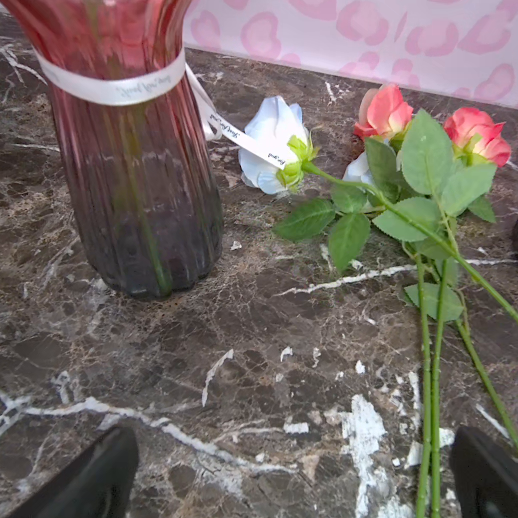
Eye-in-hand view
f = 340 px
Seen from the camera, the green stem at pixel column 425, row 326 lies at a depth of 29.1 centimeters.
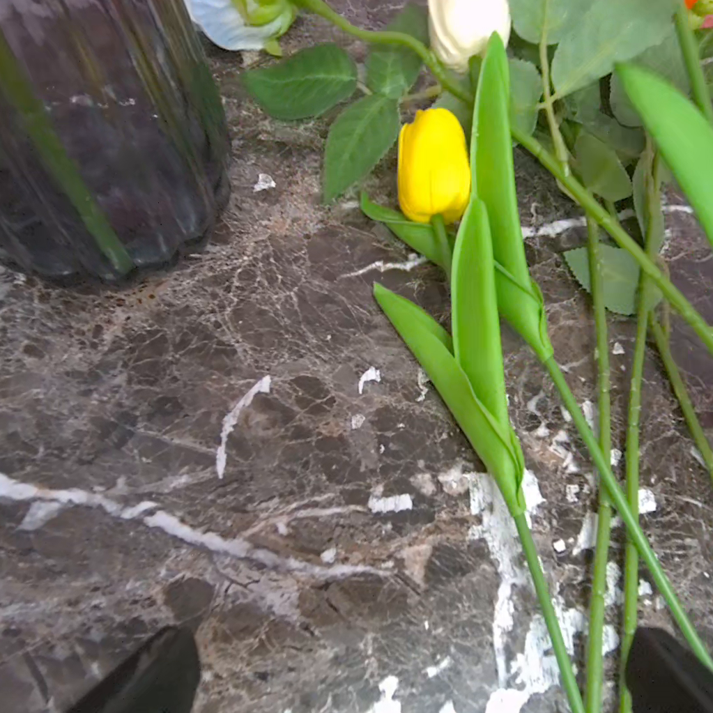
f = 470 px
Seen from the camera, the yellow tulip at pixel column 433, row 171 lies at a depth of 20.2 centimeters.
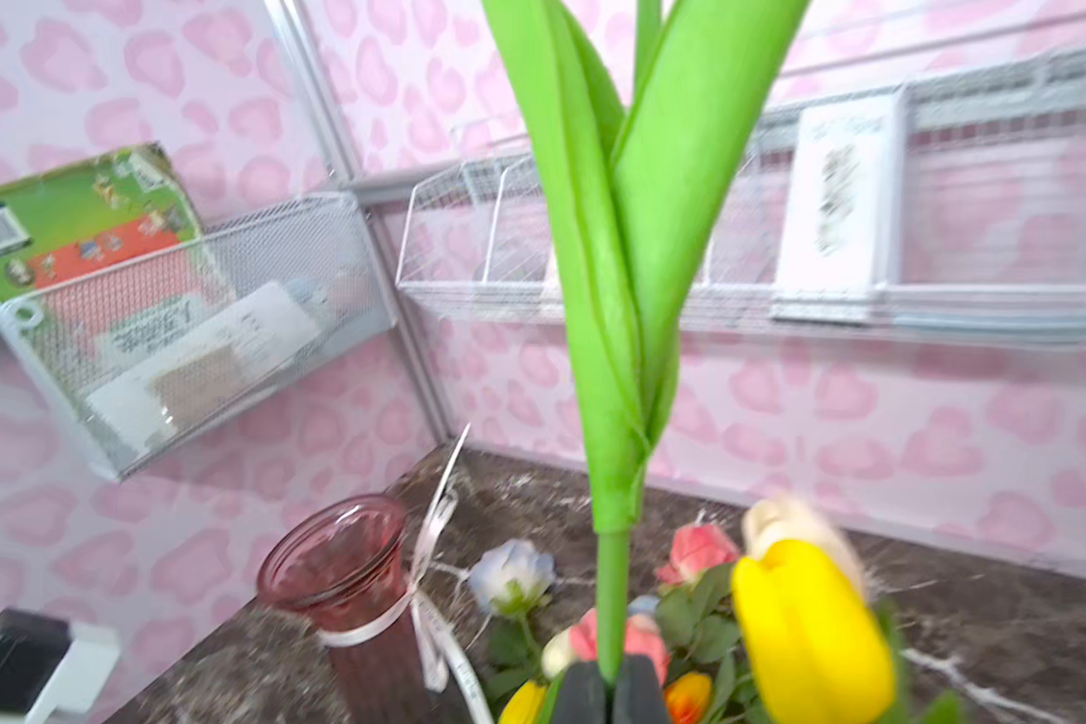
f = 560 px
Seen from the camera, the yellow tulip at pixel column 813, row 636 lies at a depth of 13.5 centimeters.
